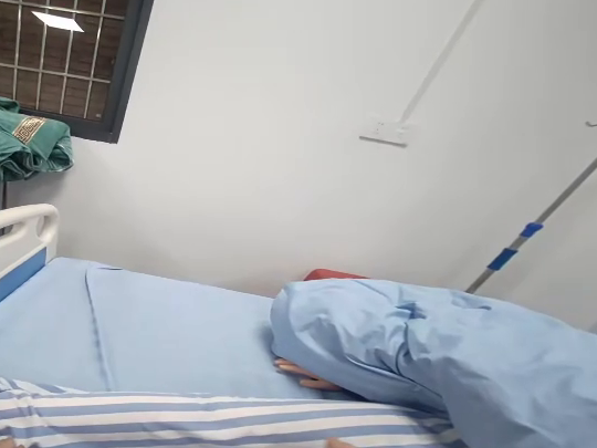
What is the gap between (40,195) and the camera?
1218 mm

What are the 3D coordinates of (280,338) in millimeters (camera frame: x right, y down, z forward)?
(-35, 344, 826)

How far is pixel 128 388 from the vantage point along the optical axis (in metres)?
0.517

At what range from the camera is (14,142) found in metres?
0.846

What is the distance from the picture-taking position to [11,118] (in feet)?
2.792

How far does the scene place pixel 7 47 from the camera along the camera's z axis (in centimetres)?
178.3

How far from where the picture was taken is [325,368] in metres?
0.747

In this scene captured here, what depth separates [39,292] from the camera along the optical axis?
670 millimetres

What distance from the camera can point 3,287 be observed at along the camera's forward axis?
578 millimetres

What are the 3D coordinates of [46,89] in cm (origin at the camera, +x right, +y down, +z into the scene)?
(-144.8, -112.8, 178.6)

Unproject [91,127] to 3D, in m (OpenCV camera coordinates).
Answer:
(-0.790, -0.541, 1.245)

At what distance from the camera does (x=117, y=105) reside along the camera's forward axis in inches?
47.74
